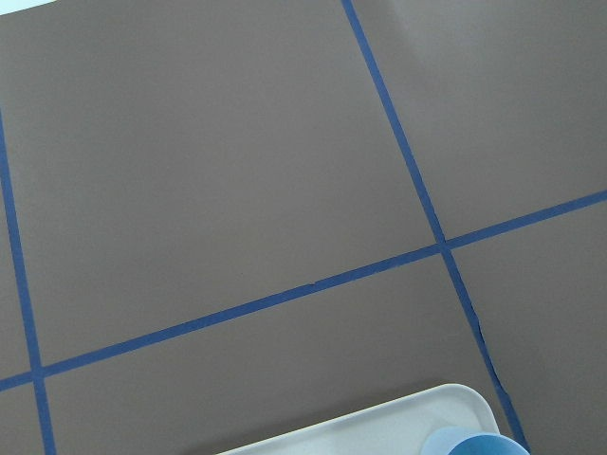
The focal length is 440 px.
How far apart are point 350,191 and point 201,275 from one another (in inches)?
6.67

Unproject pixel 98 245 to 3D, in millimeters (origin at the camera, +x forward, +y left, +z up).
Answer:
(435, 203, -15)

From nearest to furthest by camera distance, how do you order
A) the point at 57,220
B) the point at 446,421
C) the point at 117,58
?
1. the point at 446,421
2. the point at 57,220
3. the point at 117,58

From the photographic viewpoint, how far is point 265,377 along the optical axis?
1.327 feet

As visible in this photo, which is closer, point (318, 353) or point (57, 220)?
point (318, 353)

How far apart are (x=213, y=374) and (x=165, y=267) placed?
0.112 m

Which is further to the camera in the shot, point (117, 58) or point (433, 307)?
point (117, 58)

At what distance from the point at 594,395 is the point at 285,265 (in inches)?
12.06

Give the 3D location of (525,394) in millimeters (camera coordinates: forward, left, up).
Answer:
(399, -201, -149)

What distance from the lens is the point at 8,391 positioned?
1.322ft

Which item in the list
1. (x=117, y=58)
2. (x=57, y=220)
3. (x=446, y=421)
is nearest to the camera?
(x=446, y=421)

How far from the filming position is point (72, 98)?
1.552 feet

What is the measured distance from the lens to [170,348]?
1.349 ft

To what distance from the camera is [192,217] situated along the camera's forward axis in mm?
441

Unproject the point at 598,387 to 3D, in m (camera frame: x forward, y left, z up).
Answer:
(0.400, -0.269, -0.143)

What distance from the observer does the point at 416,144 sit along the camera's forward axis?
0.457m

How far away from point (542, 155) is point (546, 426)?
0.854 ft

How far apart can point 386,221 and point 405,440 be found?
0.201 m

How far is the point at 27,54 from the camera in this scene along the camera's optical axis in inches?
19.14

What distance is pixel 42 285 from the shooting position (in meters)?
0.426

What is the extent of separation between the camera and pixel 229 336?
41.3 cm

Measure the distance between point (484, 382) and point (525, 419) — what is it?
0.047 metres
